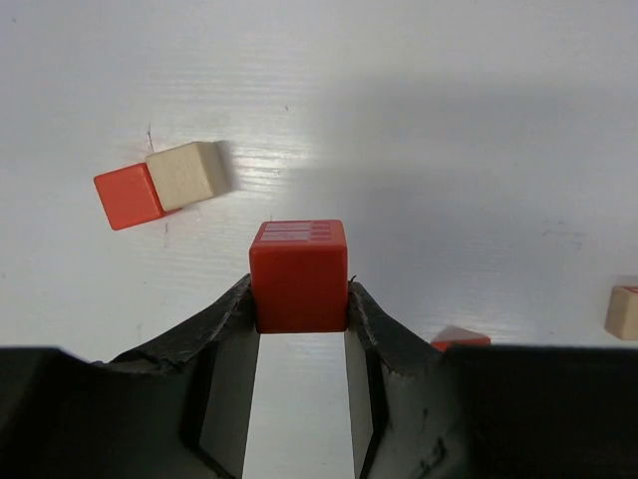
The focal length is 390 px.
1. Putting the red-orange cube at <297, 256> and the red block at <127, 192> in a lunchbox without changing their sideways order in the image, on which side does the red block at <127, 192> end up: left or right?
Left
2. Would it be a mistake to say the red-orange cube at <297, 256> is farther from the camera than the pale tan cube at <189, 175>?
Yes
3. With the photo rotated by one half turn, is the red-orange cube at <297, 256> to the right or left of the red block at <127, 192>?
Left
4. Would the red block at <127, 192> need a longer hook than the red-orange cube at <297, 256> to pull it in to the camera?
Yes
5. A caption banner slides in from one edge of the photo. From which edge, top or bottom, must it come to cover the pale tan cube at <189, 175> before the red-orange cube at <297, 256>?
Top
